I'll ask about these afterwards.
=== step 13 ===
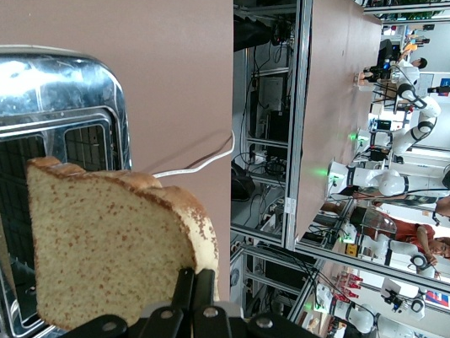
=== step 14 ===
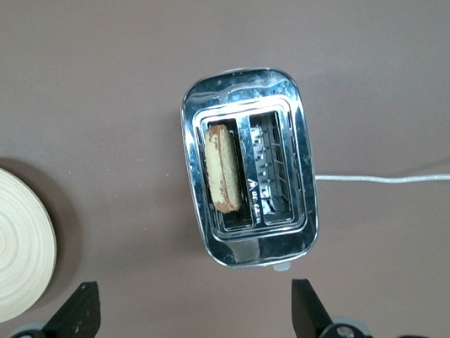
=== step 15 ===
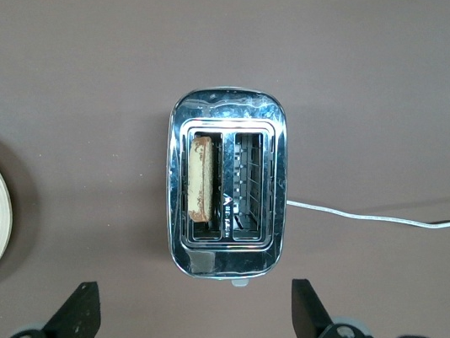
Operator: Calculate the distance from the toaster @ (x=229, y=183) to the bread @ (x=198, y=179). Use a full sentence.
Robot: A string stretched from the toaster @ (x=229, y=183) to the bread @ (x=198, y=179) would measure 5.4 cm.
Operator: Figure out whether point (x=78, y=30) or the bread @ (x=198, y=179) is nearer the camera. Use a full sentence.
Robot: Of the bread @ (x=198, y=179) and point (x=78, y=30), the lower depth value goes to the bread @ (x=198, y=179).
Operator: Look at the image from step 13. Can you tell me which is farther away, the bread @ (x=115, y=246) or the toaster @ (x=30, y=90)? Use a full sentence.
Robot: In terms of distance to the camera, between the bread @ (x=115, y=246) and the toaster @ (x=30, y=90) the larger belongs to the toaster.
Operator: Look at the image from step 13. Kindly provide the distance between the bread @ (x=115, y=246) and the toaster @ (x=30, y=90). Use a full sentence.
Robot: The toaster @ (x=30, y=90) lies at a distance from the bread @ (x=115, y=246) of about 11.9 cm.
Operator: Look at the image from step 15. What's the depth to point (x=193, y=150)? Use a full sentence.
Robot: Point (x=193, y=150) lies at roughly 38.0 cm from the camera.
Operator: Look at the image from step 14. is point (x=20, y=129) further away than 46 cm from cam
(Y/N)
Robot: Y
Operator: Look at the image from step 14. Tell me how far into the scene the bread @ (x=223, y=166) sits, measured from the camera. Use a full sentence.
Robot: The bread @ (x=223, y=166) is at a depth of 37.3 cm.
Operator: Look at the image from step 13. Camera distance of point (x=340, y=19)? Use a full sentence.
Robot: The distance between the lens and point (x=340, y=19) is 162.6 cm.
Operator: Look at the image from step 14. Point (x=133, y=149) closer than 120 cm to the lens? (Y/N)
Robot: Y
